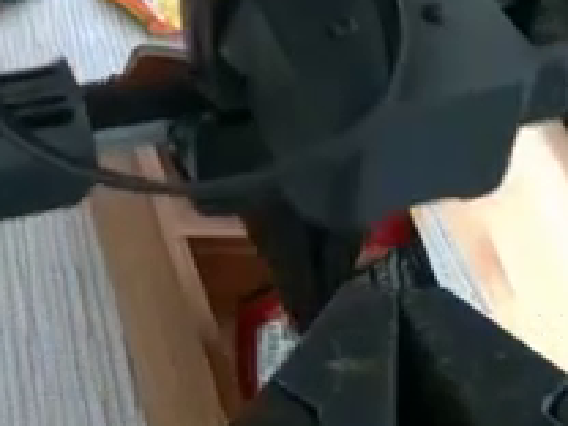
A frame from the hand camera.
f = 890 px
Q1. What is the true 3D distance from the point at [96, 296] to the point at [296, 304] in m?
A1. about 0.102 m

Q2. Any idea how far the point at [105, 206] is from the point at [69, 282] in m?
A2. about 0.040 m

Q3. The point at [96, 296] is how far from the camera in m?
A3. about 0.338 m

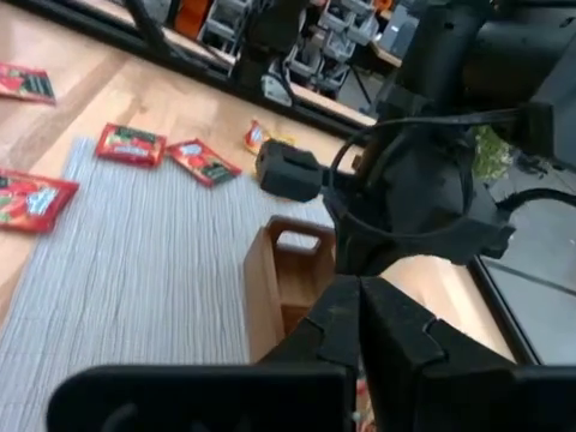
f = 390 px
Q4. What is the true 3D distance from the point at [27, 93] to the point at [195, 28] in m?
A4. about 2.022 m

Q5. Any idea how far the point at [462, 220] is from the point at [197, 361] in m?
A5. about 0.209 m

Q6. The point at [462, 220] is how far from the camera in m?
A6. about 0.202 m

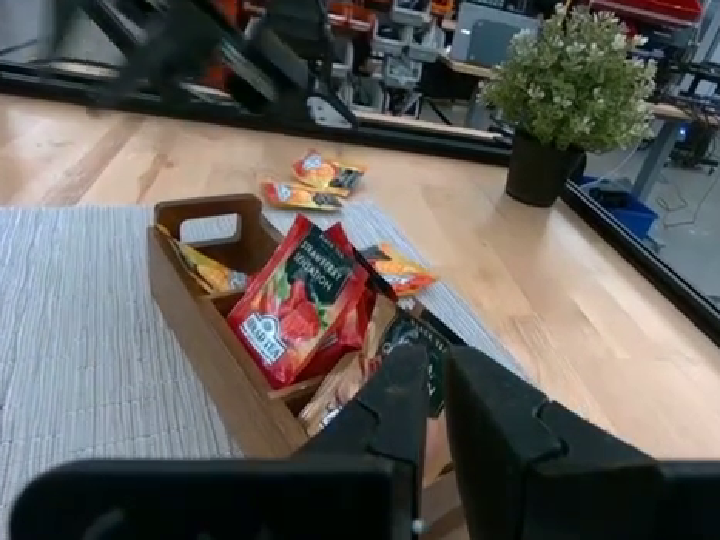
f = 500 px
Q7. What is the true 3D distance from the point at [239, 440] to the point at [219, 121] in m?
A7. about 0.502 m

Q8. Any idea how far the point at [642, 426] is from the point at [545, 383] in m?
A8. about 0.065 m

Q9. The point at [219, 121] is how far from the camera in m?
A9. about 0.652 m

